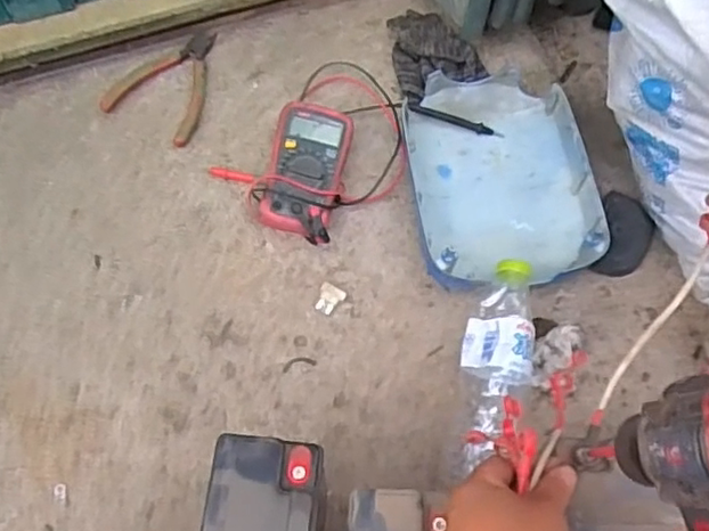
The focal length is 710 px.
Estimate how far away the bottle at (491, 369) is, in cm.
64.6
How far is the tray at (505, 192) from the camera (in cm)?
73.3
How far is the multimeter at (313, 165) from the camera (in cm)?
73.3
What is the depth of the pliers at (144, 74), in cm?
78.8
